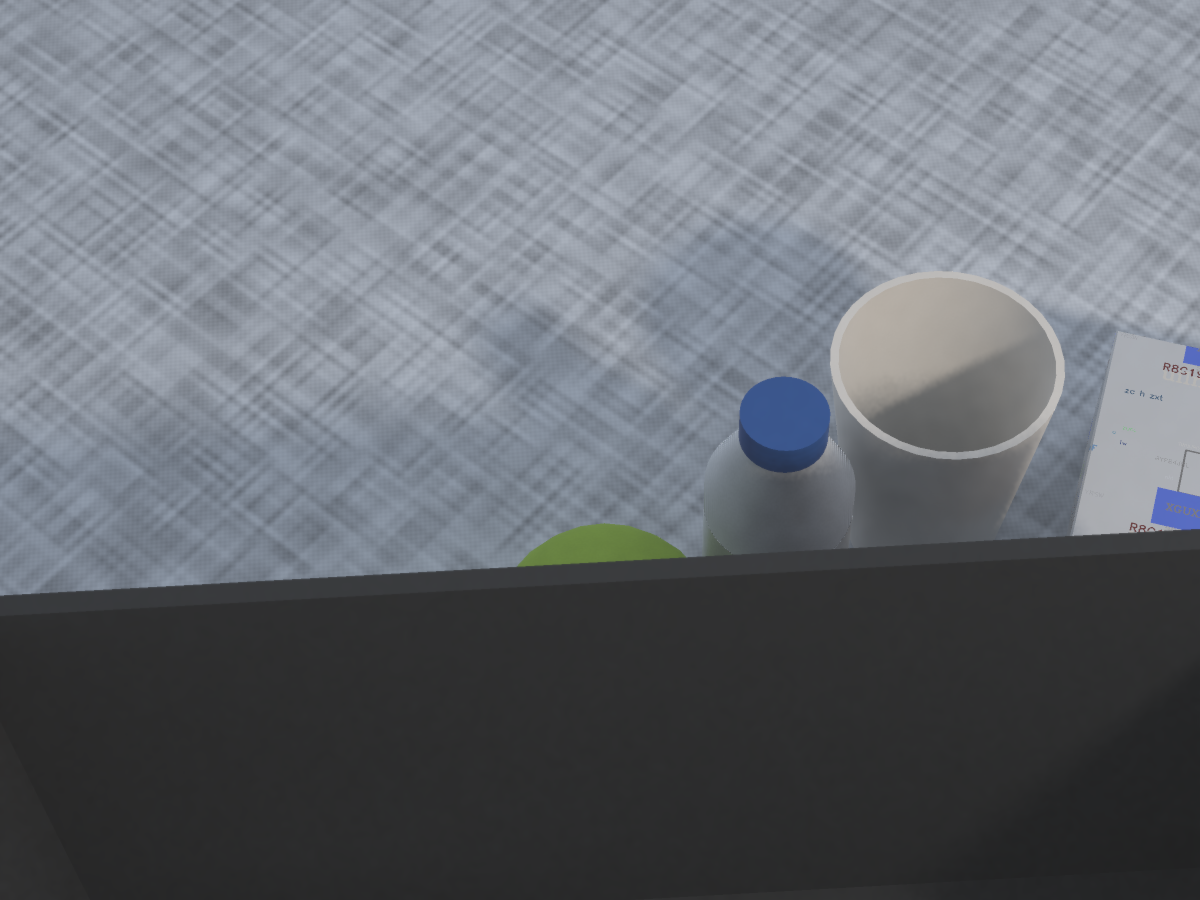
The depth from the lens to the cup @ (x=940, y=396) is 35.2 in.
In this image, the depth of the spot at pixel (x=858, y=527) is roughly 34.8 in.
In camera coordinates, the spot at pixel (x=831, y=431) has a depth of 36.9 in.
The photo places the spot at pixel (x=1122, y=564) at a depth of 25.6 in.
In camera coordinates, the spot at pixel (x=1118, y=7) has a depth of 42.0 in.
